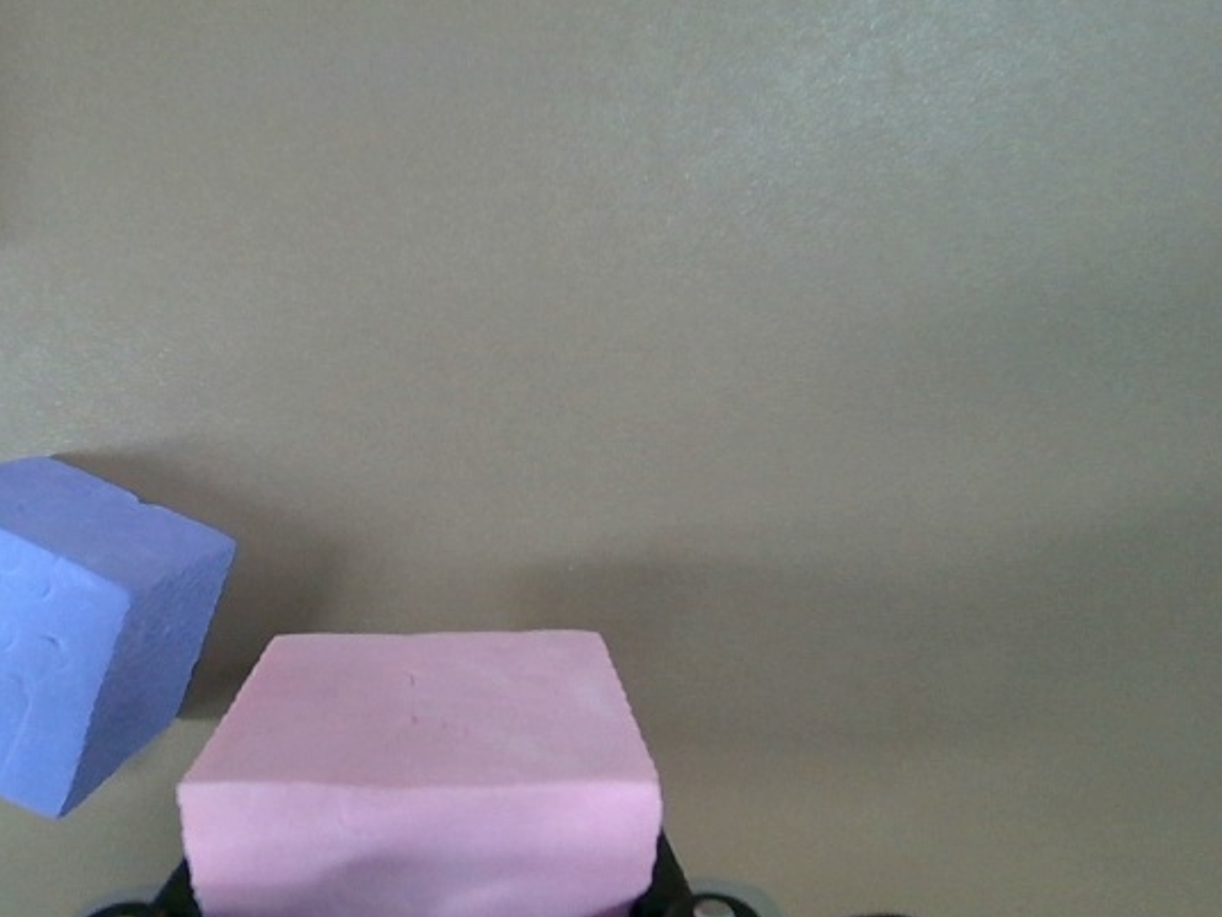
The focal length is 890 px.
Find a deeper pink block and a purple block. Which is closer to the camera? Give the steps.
Deeper pink block: at (425, 810), depth: about 11.3 cm
Purple block: at (23, 646), depth: about 19.1 cm
Depths: 11.3 < 19.1
Closer: deeper pink block
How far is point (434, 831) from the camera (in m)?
0.114
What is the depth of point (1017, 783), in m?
0.239
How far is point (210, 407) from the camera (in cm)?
24.0
